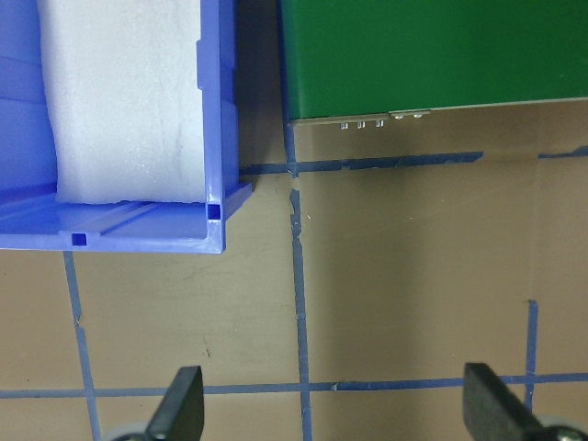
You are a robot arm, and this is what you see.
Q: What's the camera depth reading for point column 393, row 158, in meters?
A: 0.415
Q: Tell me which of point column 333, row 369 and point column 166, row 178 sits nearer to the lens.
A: point column 166, row 178
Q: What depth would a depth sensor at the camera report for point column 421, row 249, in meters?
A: 0.432
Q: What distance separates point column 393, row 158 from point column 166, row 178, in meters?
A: 0.216
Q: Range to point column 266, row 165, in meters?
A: 0.421
